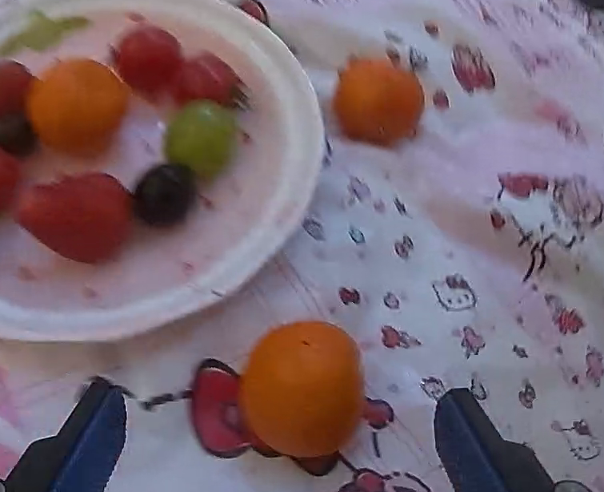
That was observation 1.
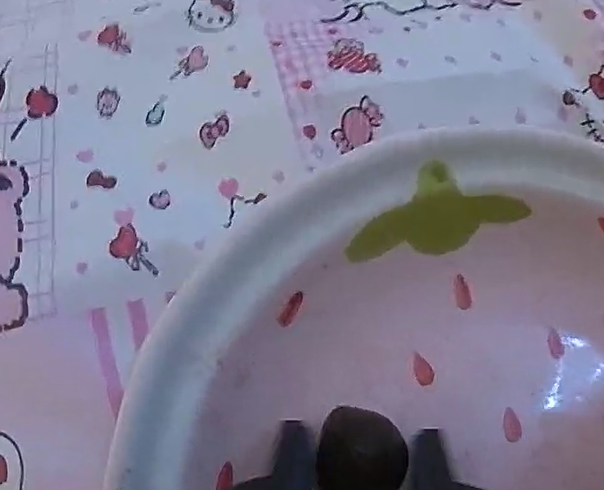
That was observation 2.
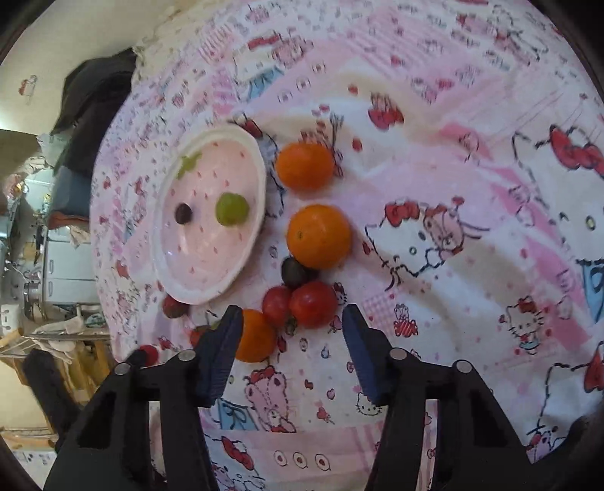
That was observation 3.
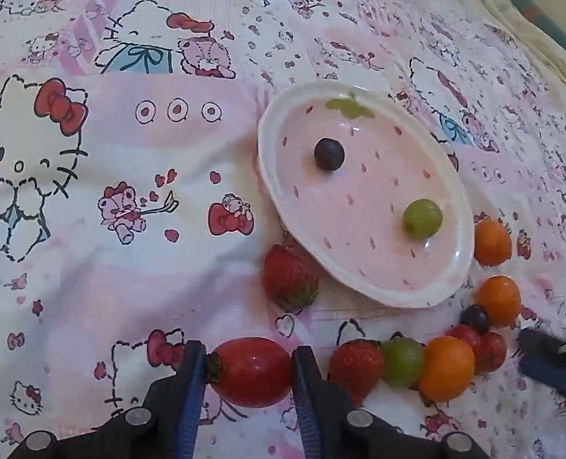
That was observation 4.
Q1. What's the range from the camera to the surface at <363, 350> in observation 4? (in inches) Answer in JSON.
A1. {"result_in": 6.9}

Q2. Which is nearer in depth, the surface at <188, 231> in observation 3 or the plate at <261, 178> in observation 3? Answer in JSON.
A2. {"result": "plate at <261, 178> in observation 3"}

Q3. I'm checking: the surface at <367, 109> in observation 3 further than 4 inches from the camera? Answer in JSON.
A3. {"result": true}

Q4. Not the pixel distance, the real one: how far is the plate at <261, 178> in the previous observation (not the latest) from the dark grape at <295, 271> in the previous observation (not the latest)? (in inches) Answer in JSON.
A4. {"result_in": 3.4}

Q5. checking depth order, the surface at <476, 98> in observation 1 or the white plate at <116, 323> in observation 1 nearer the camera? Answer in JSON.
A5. {"result": "white plate at <116, 323> in observation 1"}

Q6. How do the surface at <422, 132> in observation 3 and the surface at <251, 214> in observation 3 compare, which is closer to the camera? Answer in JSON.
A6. {"result": "surface at <422, 132> in observation 3"}

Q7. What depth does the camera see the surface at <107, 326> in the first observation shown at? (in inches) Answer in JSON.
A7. {"result_in": 5.8}

